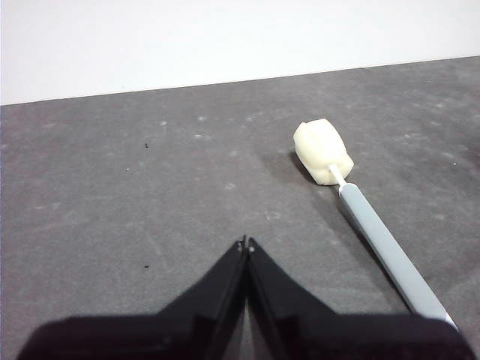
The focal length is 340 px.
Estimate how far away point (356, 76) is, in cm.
74.7
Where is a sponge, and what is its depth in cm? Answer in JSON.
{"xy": [320, 149], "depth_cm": 37.8}
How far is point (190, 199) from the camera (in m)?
0.375
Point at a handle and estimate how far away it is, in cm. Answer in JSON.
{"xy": [415, 290], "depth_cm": 24.6}
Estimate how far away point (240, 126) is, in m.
0.547
